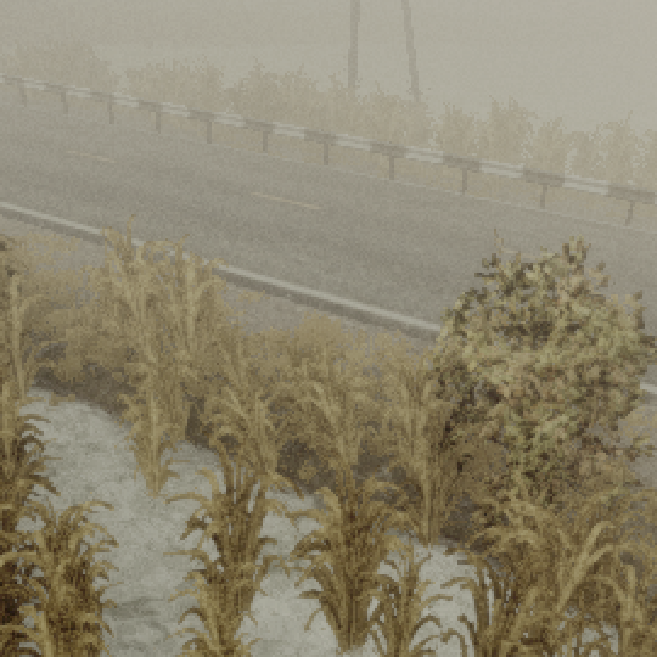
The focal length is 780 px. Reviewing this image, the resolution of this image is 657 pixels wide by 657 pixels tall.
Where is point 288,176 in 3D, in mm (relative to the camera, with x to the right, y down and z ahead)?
(-875, -3452, 19160)

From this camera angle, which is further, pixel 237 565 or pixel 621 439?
pixel 621 439

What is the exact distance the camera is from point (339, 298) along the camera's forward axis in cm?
1246

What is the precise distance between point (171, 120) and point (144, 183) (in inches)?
342

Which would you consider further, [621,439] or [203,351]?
[203,351]

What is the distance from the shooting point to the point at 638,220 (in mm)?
17724

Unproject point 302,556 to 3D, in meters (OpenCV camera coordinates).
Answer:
(-0.20, 1.84, 6.09)

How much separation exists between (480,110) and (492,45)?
2815cm

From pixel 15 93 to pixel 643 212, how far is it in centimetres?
2232

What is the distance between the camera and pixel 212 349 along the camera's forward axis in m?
9.82

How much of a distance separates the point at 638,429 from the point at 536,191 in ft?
38.3

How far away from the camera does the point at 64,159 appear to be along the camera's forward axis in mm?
19755

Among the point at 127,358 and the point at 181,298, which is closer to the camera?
the point at 181,298

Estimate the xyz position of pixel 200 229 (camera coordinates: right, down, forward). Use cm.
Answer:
(-234, -175, 1525)

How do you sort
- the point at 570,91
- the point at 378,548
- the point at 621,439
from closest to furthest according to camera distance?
the point at 378,548
the point at 621,439
the point at 570,91

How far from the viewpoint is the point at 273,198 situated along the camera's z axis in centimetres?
1719

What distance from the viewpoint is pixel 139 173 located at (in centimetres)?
1873

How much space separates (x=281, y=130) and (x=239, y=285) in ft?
30.4

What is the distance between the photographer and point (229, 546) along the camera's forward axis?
623 centimetres

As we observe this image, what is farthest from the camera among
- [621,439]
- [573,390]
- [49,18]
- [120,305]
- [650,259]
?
[49,18]

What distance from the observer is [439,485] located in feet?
22.5

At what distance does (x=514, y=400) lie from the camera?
7.32 metres

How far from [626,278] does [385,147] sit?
8.13 metres
